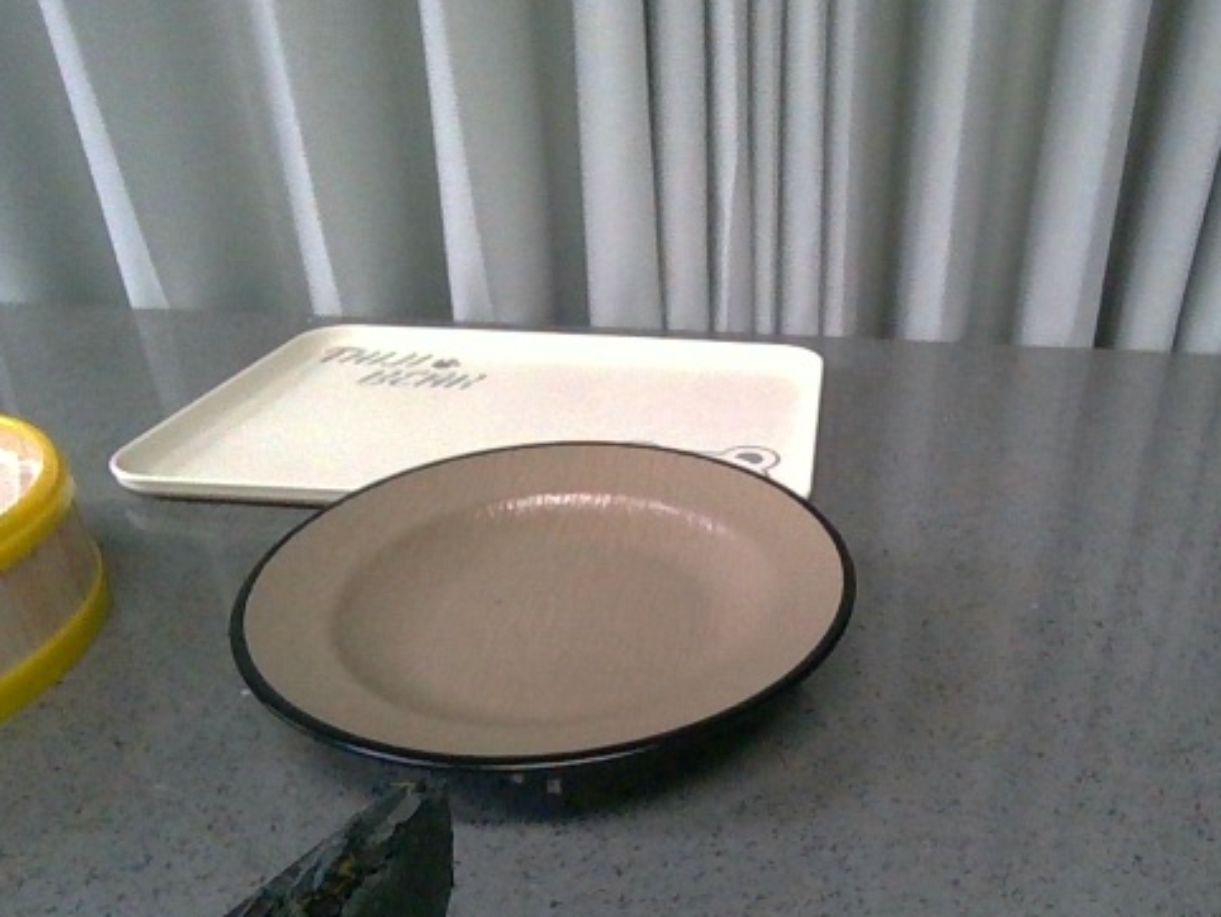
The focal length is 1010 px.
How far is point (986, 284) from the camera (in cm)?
79.3
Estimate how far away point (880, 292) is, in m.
0.798
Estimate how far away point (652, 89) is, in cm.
70.5
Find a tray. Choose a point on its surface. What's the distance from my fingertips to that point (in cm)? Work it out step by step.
Where the fingertips would meet: at (837, 808), depth ≈ 10.0 cm
Tray: at (348, 406), depth ≈ 64.9 cm
Forward = object depth - fingertip depth = 64.9 - 10.0 = 54.9 cm
Right of the fingertips ≈ -27.2 cm
Down from the fingertips ≈ -13.6 cm
Straight-line distance = sqrt(forward^2 + right^2 + down^2) = sqrt(54.9^2 + (-27.2)^2 + (-13.6)^2) = 62.8 cm
